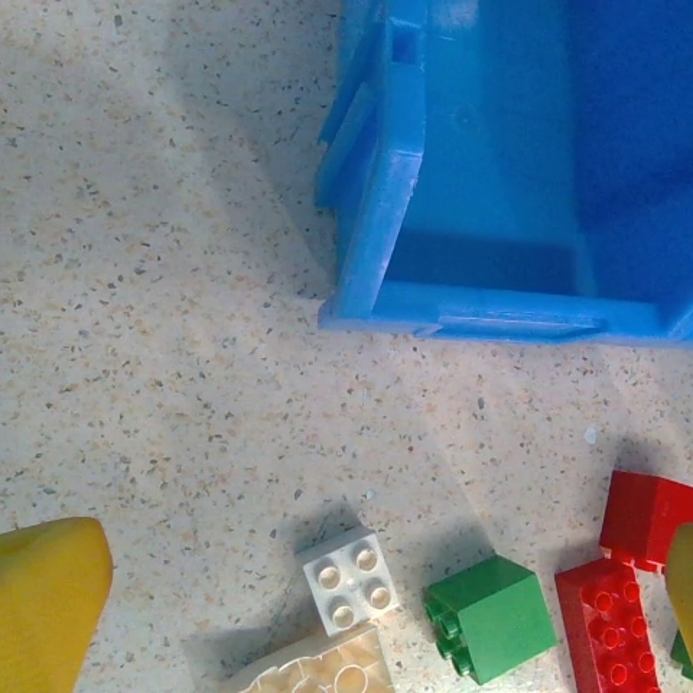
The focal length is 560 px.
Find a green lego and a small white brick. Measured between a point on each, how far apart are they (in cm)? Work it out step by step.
Green lego: at (488, 612), depth ≈ 22.4 cm
Small white brick: at (347, 576), depth ≈ 22.2 cm
Gap across the image ≈ 5.9 cm
Depth gap = 22.4 − 22.2 = 0.2 cm
Total distance = √(gap across the image² + depth gap²) = √(5.9² + 0.2²) = 5.9 cm
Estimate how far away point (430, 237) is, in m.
0.267
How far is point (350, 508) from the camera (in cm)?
24.5
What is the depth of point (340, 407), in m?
0.248
